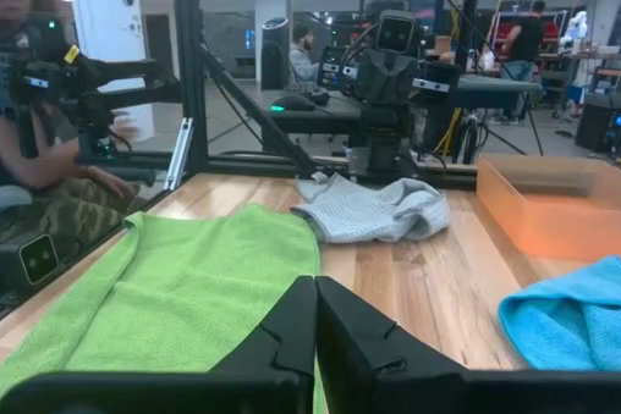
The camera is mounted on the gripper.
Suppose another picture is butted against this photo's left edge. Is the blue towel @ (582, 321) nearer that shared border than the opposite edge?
No
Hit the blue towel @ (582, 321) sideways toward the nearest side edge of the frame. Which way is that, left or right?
Right
